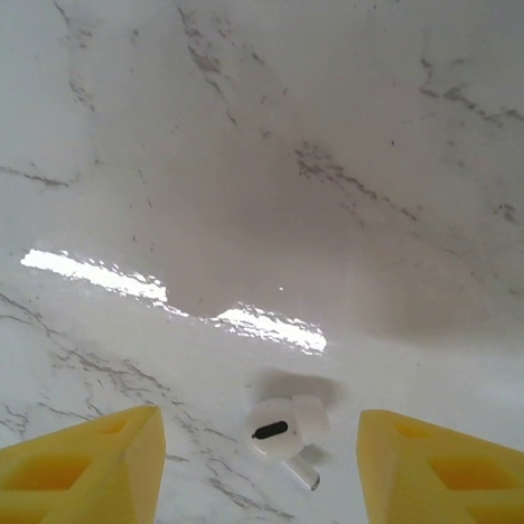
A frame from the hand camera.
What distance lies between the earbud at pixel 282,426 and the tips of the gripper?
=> 3.0 cm
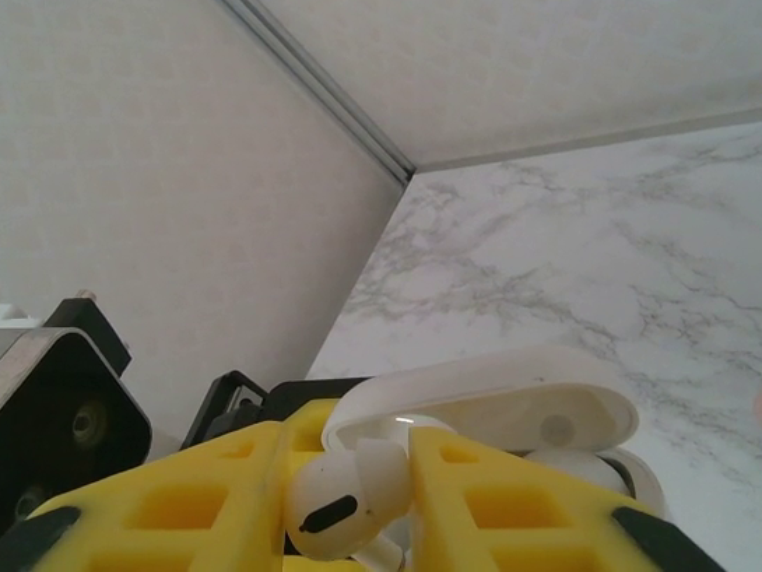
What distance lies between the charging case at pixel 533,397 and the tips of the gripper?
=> 3.3 cm
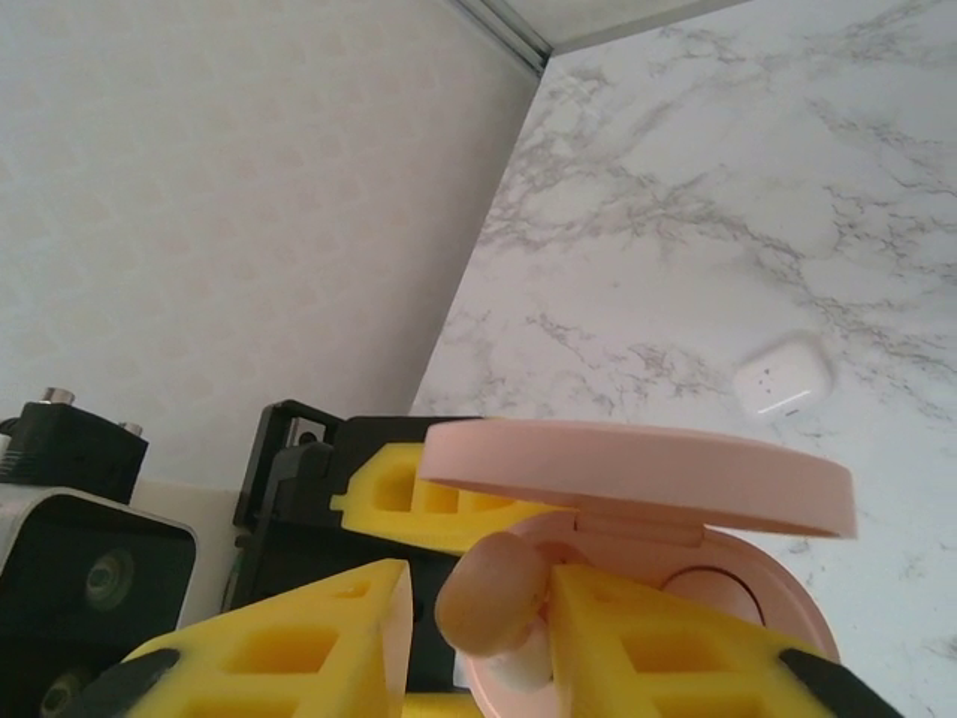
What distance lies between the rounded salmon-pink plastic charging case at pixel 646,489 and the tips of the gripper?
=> 3.9 cm
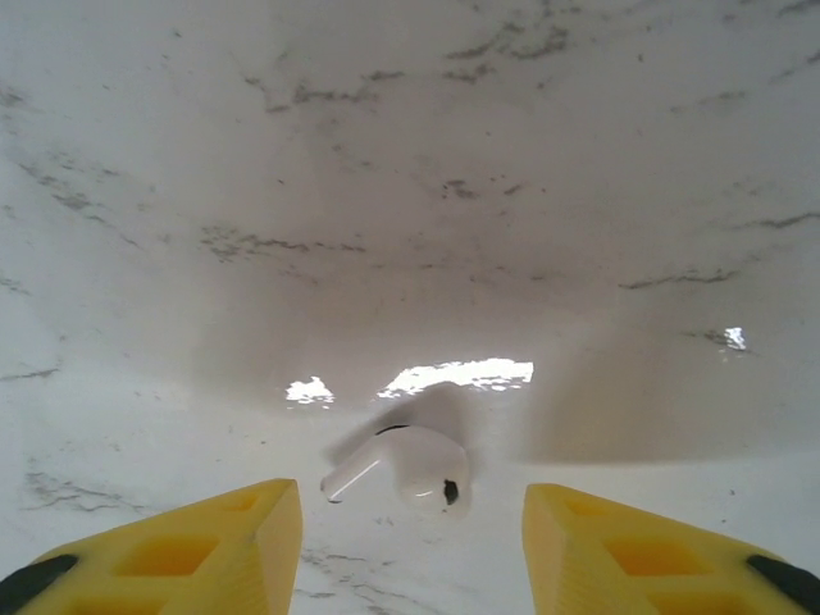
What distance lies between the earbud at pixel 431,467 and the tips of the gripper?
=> 1.0 cm
